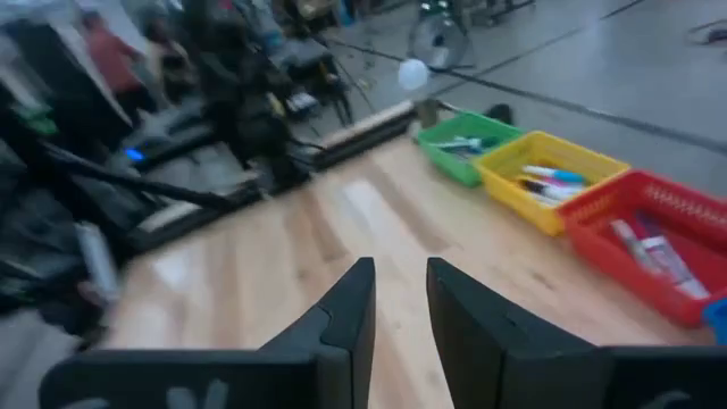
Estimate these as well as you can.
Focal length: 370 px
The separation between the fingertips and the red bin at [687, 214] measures 40.3 cm.
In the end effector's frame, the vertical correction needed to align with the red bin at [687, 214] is 7.9 cm down.
